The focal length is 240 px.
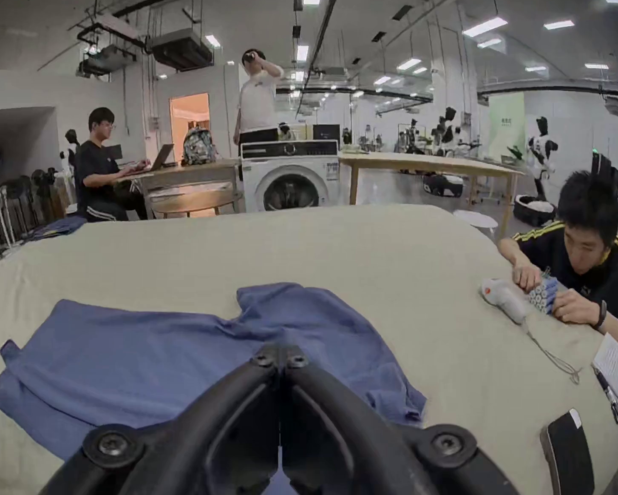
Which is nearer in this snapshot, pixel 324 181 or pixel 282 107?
pixel 324 181

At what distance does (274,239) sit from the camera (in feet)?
2.31

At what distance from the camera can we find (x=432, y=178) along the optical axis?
3.85 meters

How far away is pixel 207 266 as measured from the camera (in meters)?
0.55

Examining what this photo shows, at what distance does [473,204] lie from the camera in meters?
3.42

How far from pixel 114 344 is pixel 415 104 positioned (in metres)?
9.08

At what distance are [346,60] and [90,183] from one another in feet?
28.75

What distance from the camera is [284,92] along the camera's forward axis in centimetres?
701.0

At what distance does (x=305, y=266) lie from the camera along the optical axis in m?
0.56

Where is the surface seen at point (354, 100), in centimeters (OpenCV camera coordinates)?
(166.2, -489.2, 710.1)

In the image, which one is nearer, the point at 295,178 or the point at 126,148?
the point at 295,178

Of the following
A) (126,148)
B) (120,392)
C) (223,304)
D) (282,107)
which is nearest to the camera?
(120,392)

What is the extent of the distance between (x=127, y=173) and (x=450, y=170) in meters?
2.36

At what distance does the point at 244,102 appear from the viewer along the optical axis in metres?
1.91

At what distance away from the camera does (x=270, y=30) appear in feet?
18.62

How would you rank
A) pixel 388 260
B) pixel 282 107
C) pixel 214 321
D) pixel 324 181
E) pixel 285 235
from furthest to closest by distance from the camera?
pixel 282 107 > pixel 324 181 > pixel 285 235 > pixel 388 260 > pixel 214 321

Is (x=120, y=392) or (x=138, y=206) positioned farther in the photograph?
(x=138, y=206)

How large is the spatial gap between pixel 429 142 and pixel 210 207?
20.867 ft

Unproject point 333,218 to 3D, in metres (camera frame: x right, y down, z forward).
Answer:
(0.088, -0.103, 0.872)

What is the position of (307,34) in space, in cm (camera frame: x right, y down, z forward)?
(21.4, -707.6, 603.5)

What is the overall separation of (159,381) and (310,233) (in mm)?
575

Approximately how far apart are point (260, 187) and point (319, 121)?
7.14 meters

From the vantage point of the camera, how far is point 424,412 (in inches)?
9.10
